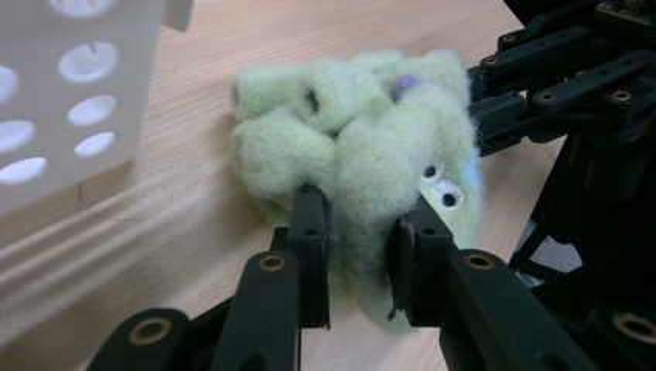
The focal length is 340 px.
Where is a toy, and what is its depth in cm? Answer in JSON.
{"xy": [356, 146], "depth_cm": 8.6}
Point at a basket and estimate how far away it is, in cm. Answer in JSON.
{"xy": [70, 93], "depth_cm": 6.0}
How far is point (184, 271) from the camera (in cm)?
10.0
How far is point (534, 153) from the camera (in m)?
0.250
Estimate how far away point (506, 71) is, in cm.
15.8
